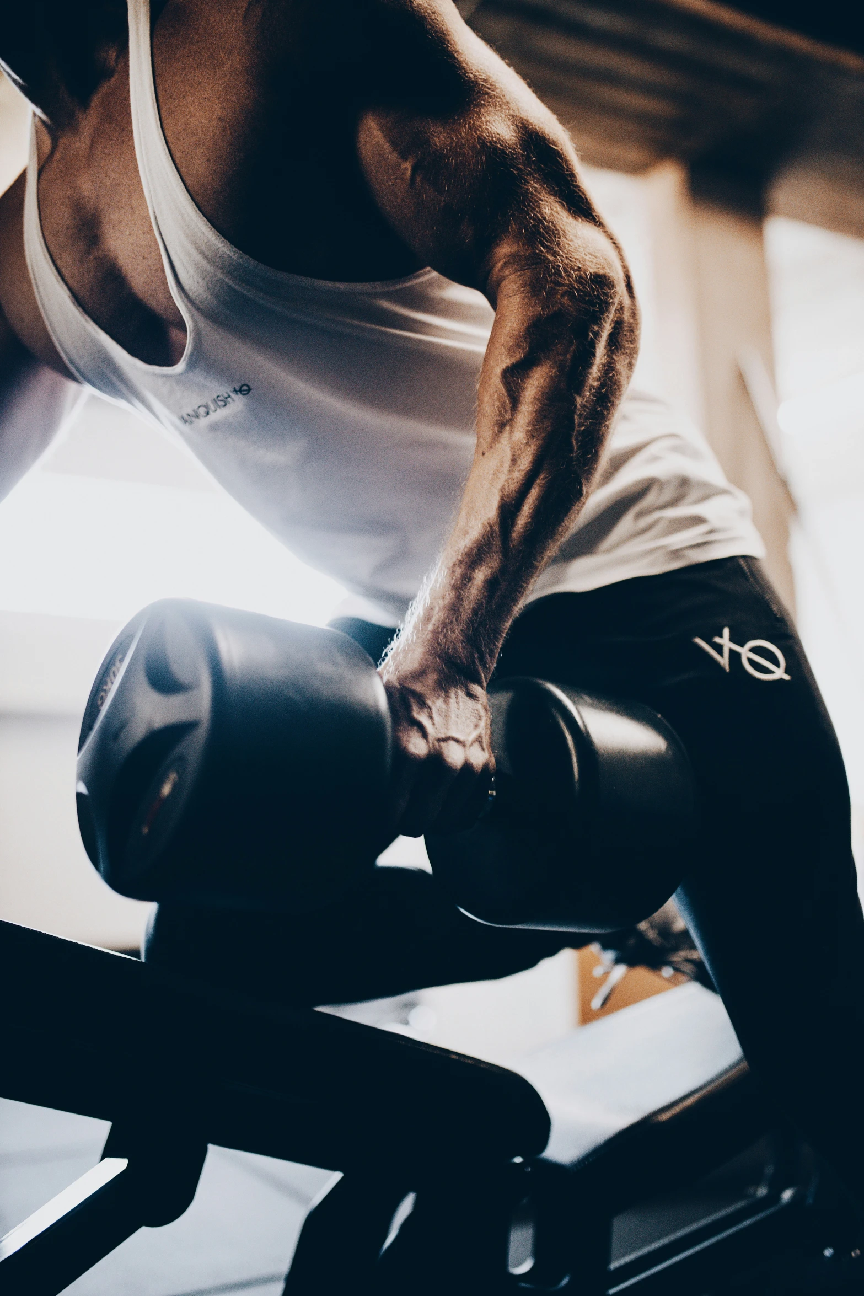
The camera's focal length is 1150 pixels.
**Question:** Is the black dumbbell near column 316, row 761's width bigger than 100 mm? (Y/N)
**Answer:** Y

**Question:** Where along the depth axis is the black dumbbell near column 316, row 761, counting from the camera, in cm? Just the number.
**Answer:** 63.1

